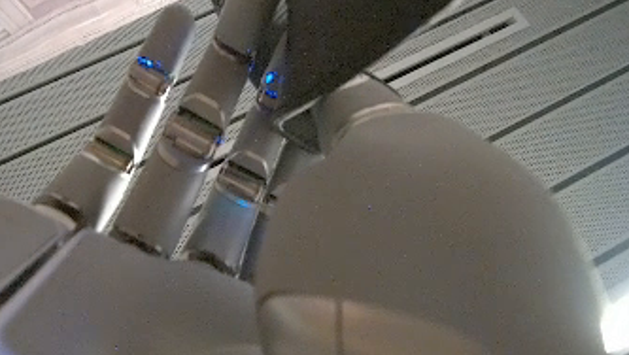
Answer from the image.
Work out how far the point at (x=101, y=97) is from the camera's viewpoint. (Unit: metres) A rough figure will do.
1.2 m.

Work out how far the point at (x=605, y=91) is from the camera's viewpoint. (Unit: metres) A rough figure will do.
1.6 m.

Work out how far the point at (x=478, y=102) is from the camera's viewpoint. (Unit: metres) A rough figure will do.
1.5 m.

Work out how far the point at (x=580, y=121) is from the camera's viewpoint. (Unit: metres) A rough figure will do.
1.5 m.

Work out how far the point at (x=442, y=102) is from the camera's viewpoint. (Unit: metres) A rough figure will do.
1.5 m.

